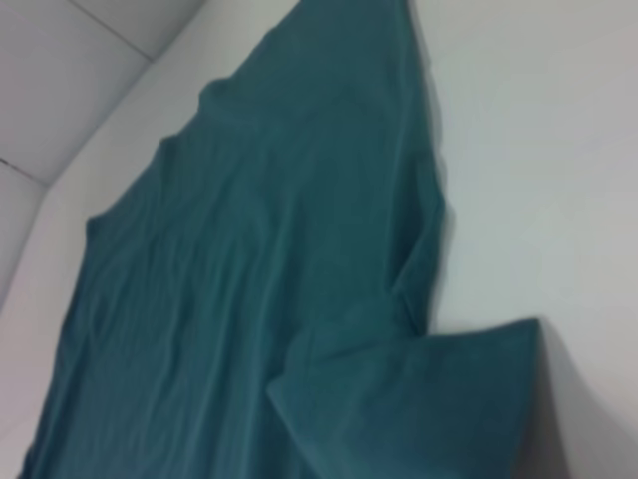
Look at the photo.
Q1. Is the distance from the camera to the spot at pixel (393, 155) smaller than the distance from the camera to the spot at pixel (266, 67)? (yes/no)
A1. Yes.

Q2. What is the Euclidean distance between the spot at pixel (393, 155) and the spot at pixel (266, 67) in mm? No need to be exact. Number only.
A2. 276

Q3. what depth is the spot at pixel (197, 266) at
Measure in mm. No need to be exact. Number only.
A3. 505

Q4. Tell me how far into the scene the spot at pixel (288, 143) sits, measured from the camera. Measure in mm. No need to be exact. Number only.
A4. 483

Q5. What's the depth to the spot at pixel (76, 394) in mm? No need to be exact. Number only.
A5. 576

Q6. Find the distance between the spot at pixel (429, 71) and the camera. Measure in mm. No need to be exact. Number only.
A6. 379

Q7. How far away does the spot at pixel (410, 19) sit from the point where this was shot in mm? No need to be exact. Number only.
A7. 428

